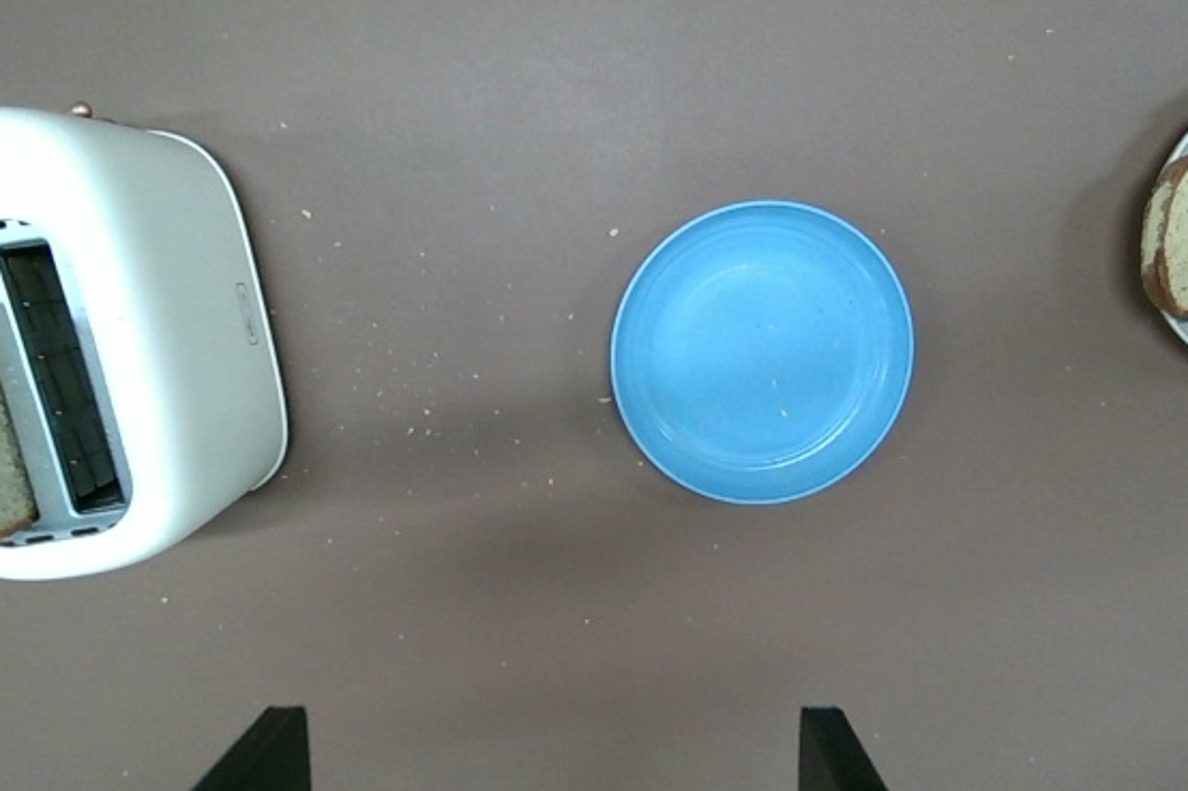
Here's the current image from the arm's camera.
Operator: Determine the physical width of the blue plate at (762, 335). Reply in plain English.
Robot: Side to side, the width of the blue plate at (762, 335) is about 0.198m.
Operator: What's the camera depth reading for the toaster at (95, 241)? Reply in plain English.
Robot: The z-distance from the camera to the toaster at (95, 241) is 0.372m.
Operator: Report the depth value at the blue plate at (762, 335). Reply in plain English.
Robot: The camera is separated from the blue plate at (762, 335) by 0.553m.
